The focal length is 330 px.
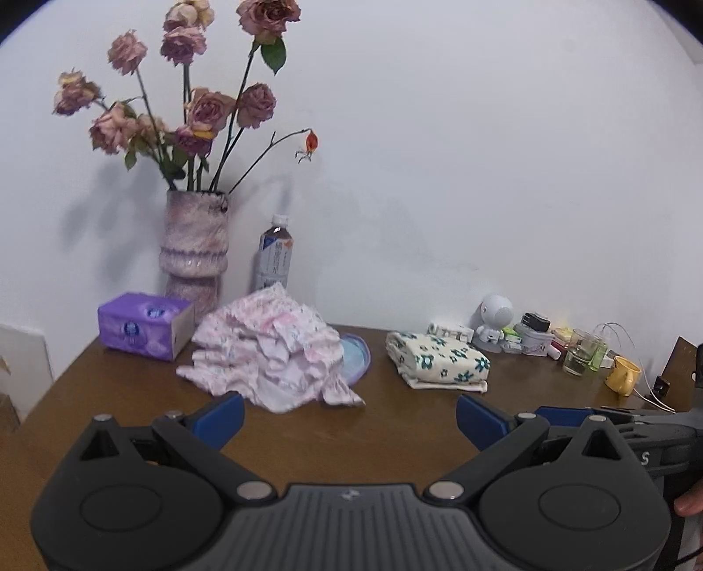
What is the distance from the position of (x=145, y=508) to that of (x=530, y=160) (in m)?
0.88

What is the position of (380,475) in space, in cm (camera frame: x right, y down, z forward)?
(3.1, 17.1, 32.4)

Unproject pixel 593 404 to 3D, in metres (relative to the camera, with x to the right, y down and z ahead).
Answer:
(0.537, 0.193, 0.557)

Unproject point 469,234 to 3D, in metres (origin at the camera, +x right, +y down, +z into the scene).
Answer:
(0.271, -0.192, 0.702)

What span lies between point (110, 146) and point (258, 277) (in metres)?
0.36

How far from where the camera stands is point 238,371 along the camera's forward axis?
0.41 metres

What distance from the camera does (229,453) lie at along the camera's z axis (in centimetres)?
30.4

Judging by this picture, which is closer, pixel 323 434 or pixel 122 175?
pixel 323 434

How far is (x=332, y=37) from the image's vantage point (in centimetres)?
48.4

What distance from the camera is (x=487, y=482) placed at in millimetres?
62

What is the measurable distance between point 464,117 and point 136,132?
642mm

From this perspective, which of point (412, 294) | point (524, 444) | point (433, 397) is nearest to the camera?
point (524, 444)

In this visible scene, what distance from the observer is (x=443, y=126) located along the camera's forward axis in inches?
23.50

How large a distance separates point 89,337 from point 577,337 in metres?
1.23

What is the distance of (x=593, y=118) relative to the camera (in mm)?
618

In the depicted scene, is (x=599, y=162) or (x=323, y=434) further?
(x=599, y=162)

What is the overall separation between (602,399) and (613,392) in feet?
0.34

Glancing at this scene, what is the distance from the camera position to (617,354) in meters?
0.87

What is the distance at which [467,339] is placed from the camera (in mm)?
751

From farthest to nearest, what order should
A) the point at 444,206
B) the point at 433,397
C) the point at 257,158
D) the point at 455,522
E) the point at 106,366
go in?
the point at 444,206 → the point at 257,158 → the point at 433,397 → the point at 106,366 → the point at 455,522

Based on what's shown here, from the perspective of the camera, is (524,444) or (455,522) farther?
(524,444)

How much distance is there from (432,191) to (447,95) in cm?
23.2

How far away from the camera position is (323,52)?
0.49 metres
